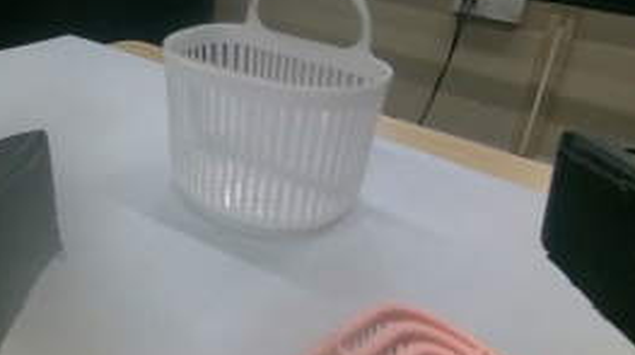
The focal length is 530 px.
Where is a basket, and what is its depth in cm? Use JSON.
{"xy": [274, 126], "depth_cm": 27.5}
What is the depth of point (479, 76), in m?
1.43
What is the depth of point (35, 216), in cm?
8.2
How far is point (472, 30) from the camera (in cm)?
139.5
